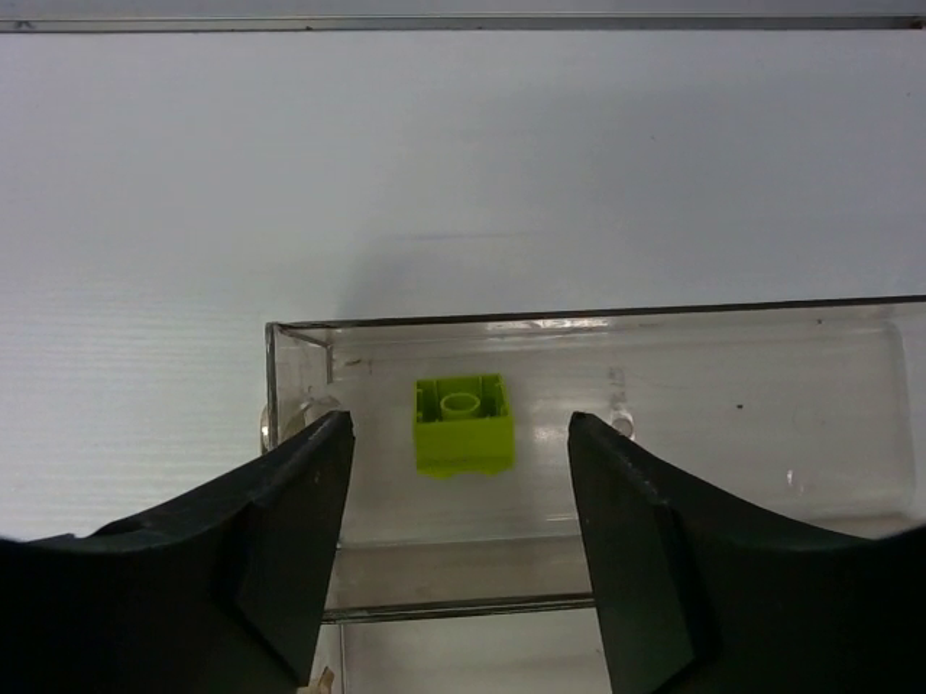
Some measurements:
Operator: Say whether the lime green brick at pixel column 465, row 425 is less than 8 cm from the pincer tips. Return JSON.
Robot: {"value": true}
